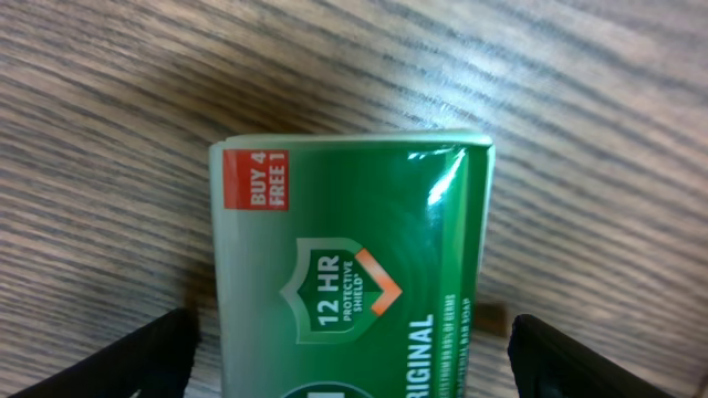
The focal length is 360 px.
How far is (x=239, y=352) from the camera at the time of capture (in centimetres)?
6.9

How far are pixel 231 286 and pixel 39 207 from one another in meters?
0.07

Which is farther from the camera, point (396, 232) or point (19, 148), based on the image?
point (19, 148)

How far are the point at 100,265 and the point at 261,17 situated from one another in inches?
3.04

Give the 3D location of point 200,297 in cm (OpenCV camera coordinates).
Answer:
(-4.2, 2.7, 9.7)

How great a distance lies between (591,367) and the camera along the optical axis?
6.5 centimetres

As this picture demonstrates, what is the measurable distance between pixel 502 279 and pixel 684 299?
5.5 centimetres

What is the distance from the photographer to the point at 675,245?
10.1 centimetres

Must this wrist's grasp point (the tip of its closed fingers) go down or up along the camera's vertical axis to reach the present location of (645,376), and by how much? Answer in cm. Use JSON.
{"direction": "down", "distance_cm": 1.9}

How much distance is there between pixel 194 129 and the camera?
3.56 inches

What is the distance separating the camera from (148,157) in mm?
91

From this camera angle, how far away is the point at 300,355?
6.8cm

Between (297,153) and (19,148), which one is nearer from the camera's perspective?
(297,153)

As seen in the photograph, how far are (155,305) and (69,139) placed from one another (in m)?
0.05

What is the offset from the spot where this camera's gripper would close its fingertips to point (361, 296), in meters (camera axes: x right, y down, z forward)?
(0.002, -0.016, -0.029)

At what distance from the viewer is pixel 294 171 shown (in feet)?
0.20

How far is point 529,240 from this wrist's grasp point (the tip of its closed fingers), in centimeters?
5.4

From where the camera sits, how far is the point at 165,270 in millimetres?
96

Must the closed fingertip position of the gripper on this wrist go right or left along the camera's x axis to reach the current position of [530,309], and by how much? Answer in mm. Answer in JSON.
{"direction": "right", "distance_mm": 51}

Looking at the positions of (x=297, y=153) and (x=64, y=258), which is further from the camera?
(x=64, y=258)

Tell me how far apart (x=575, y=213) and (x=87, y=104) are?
0.13 metres

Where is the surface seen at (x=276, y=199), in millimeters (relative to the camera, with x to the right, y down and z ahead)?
(-14, 0, 63)

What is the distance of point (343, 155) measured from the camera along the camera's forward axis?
6.2cm

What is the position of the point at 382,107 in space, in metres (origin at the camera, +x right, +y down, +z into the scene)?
(0.007, -0.024, 0.092)

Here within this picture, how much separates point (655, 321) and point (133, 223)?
0.15m
